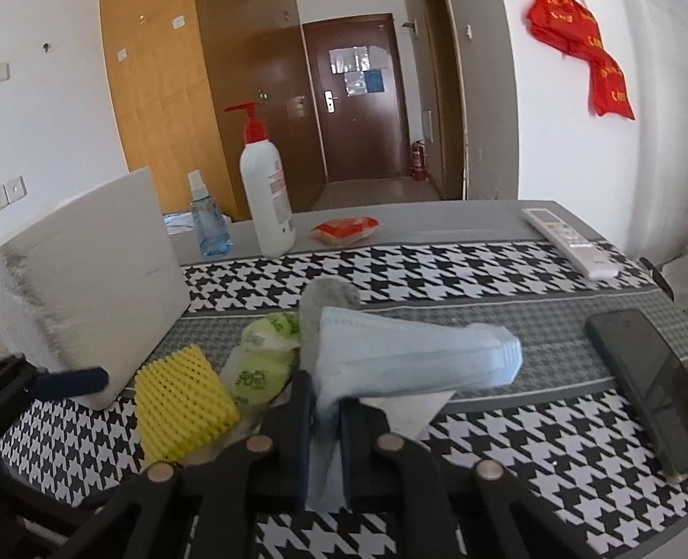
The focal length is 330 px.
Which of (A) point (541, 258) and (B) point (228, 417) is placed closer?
(B) point (228, 417)

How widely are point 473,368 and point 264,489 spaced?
0.270 ft

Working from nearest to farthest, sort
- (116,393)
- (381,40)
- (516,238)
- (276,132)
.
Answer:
1. (116,393)
2. (516,238)
3. (276,132)
4. (381,40)

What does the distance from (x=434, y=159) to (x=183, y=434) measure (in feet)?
10.567

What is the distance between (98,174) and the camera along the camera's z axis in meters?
1.146

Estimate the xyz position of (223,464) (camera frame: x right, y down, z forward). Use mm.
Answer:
(-29, 44, 65)

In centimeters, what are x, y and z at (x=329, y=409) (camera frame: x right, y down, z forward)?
(-0.4, 4.1, 9.6)

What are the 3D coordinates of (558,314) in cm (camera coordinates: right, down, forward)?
(19.2, 2.8, 24.3)

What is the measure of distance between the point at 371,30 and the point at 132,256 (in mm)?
3834

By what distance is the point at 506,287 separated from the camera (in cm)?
28.8

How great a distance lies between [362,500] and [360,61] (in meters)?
3.902

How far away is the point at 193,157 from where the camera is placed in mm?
1328

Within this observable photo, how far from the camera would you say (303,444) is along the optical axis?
0.077 metres

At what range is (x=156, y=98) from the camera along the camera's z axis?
1.169 m

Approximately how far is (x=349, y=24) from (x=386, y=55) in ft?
1.855

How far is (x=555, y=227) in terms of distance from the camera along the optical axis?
14.00 inches

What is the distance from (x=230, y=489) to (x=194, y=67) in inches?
61.80

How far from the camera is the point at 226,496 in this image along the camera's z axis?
0.055 metres

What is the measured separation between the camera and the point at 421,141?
3.423 m

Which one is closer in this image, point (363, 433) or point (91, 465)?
point (363, 433)

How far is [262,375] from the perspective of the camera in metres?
0.176

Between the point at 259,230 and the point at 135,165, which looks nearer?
the point at 259,230

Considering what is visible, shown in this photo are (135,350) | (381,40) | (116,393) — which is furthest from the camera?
(381,40)
